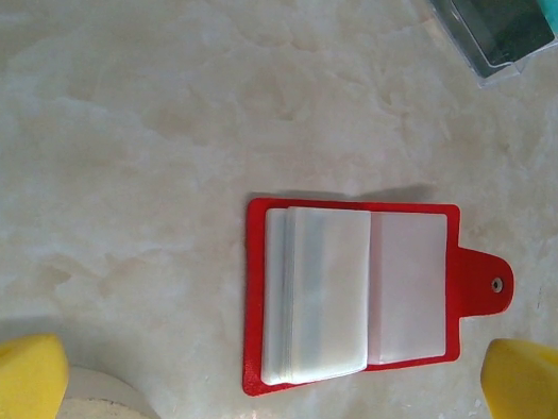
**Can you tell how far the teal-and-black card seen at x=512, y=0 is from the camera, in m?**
About 0.302 m.

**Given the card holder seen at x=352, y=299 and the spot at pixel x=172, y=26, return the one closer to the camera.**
The spot at pixel x=172, y=26.

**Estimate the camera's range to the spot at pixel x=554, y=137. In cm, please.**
About 42.4 cm.

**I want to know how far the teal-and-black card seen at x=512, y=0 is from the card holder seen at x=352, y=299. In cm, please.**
About 24.6 cm.

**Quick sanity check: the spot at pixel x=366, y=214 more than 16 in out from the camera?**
No.

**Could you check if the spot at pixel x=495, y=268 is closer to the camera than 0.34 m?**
Yes.

